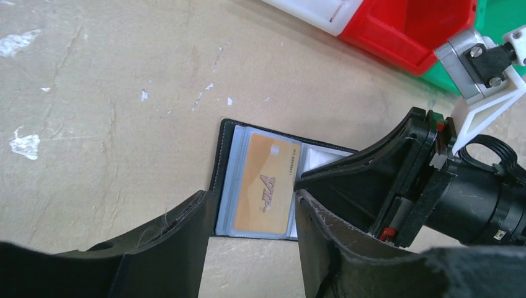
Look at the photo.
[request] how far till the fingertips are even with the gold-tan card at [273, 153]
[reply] roughly 8.3 cm
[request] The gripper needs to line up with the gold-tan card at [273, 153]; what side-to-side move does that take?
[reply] right: 1.3 cm
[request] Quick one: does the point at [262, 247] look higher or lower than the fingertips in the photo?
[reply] lower
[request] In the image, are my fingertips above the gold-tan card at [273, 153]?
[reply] no
